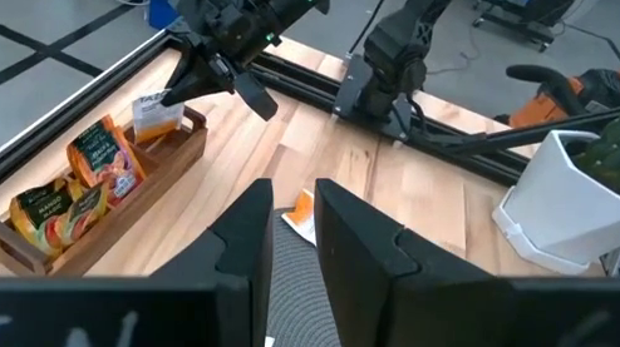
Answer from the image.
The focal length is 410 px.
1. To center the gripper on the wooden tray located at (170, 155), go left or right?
Left.
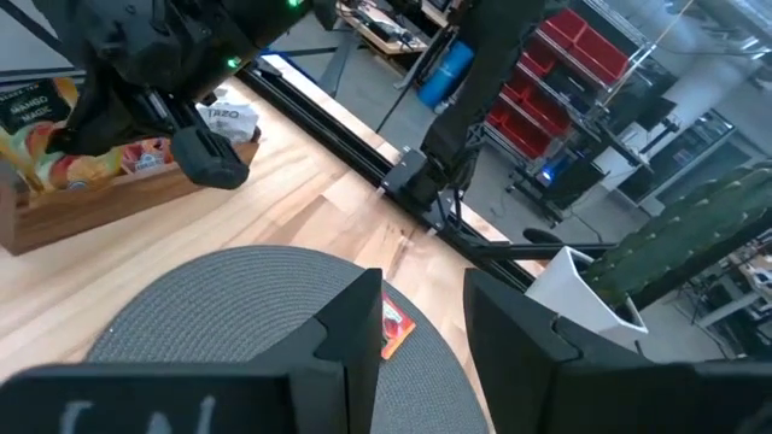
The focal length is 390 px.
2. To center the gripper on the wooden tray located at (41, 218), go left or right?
Left.
